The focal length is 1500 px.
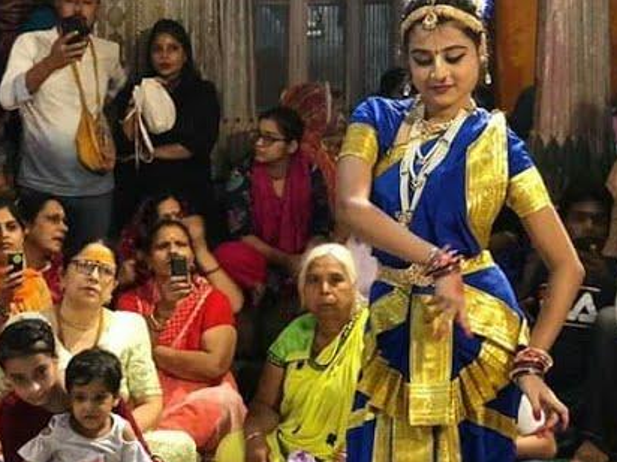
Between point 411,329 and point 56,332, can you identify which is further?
point 56,332

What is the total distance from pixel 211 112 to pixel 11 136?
52 centimetres

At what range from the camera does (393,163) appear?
2920mm

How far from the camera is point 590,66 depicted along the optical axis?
11.7 feet

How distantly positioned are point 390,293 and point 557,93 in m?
0.91

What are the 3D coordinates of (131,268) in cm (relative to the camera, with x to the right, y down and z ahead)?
(-43, 9, 369)

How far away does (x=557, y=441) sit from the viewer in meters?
3.46

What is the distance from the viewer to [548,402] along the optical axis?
8.85ft

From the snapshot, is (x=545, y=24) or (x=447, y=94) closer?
(x=447, y=94)

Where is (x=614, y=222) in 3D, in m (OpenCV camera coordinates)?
(0.72, -0.02, 3.49)

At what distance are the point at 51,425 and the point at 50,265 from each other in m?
0.42

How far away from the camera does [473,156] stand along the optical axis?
2.91m

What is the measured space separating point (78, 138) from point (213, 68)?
397mm

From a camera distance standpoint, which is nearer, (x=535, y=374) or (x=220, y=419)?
(x=535, y=374)

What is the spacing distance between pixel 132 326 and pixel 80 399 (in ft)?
0.79

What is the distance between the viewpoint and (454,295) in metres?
2.75

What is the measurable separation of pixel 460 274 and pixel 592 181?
814mm

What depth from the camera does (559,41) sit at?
358 centimetres

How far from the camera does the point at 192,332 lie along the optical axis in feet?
12.1

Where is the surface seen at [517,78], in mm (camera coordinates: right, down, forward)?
(484, -355, 3460)

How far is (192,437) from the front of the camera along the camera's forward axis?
3.63m
